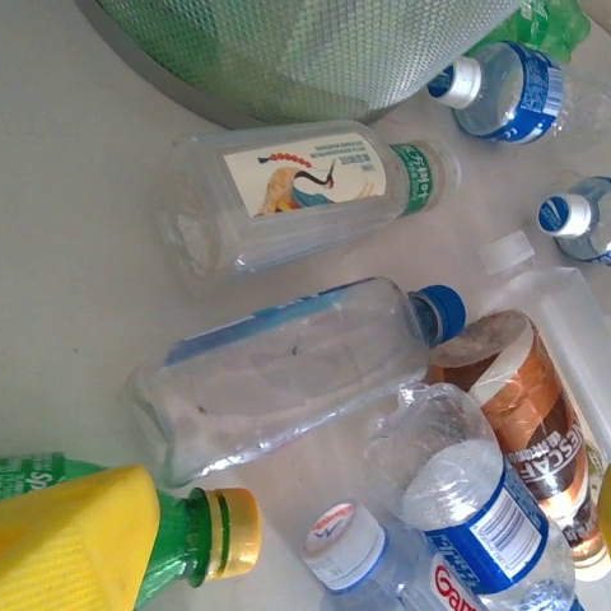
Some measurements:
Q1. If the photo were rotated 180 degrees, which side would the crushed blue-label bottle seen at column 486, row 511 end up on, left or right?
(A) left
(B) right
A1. (A) left

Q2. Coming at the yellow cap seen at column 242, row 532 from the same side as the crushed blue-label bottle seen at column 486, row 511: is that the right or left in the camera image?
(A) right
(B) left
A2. (A) right

